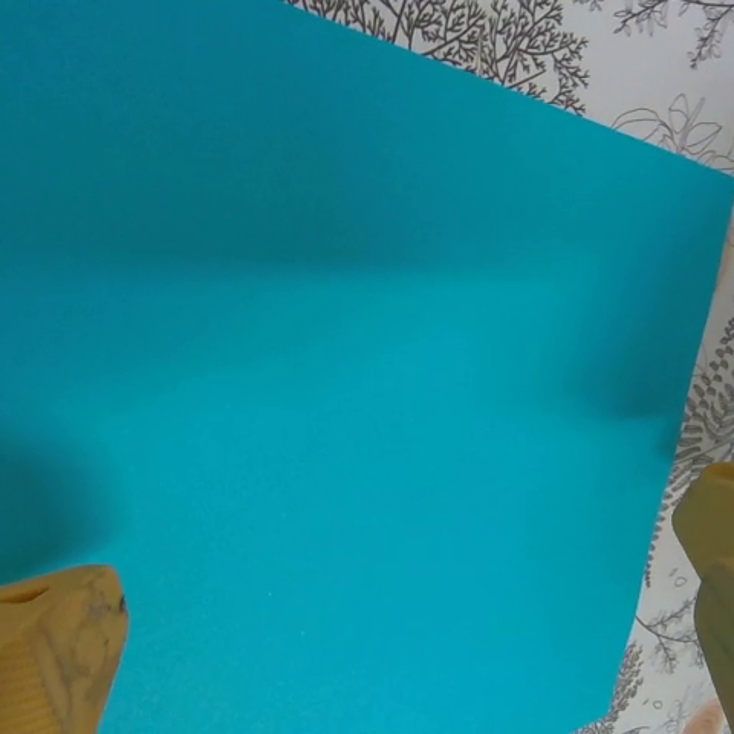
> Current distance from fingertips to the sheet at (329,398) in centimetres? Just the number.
4.6
